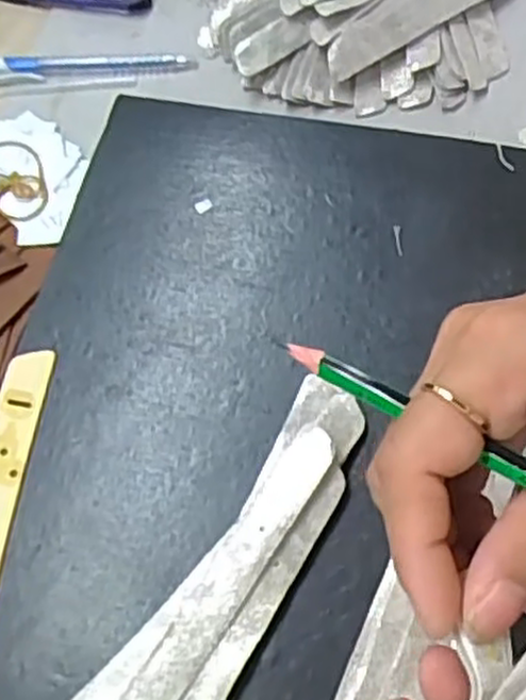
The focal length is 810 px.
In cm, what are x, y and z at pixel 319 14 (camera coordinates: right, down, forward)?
(3.1, -18.0, 41.9)

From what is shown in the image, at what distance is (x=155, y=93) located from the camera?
45.3cm

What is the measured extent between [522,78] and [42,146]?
0.855 ft

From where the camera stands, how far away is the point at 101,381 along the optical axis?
369 mm

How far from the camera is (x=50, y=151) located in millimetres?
436

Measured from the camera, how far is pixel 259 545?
1.053 feet

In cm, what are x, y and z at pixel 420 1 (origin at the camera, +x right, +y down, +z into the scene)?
(8.6, -19.2, 42.2)

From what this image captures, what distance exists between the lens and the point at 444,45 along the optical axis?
0.422 m

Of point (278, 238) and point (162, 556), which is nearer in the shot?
point (162, 556)

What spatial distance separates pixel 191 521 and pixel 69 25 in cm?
29.7

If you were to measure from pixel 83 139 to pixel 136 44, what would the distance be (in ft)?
0.221

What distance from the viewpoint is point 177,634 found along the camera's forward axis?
1.042ft

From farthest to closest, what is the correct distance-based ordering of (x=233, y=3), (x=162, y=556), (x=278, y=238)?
(x=233, y=3) > (x=278, y=238) > (x=162, y=556)

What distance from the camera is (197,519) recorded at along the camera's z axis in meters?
0.344

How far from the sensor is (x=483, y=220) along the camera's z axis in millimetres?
371

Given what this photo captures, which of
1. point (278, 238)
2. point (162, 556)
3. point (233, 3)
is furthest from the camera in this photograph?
point (233, 3)

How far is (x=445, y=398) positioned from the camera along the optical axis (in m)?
0.193

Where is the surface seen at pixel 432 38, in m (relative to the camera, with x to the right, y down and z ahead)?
(0.093, -0.170, 0.418)

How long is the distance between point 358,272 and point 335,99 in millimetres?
115

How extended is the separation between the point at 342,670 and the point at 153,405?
134 millimetres

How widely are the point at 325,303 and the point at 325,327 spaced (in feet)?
0.039

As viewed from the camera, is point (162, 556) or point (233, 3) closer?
point (162, 556)
